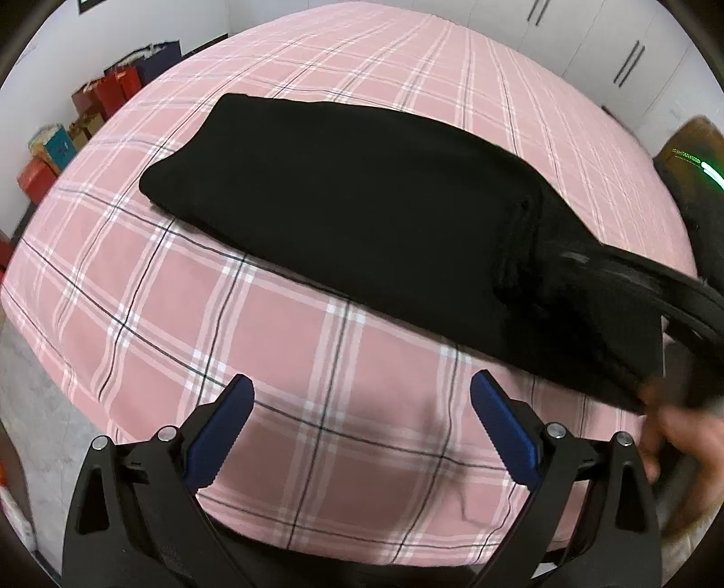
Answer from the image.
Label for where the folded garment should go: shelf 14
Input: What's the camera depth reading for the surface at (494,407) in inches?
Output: Roughly 3.6 inches.
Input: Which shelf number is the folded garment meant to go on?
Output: The folded garment is meant to go on shelf 14.
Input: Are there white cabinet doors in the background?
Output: Yes, there are white cabinet doors at the back of the room.
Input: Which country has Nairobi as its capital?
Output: Nairobi is the capital of Kenya.
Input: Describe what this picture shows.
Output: A robot-style gripper with two blue-padded fingers is over a pink plaid surface like a bed, where a piece of black fabric is laid out and a hand is visible at the right.
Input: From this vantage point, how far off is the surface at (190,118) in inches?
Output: Its depth is about 9.6 inches.
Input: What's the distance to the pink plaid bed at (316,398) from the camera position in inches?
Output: Maybe 6.5 inches.
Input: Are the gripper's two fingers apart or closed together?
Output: The two fingers are apart, with a wide gap between them.
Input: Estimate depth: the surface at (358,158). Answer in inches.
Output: Approximately 9.0 inches.
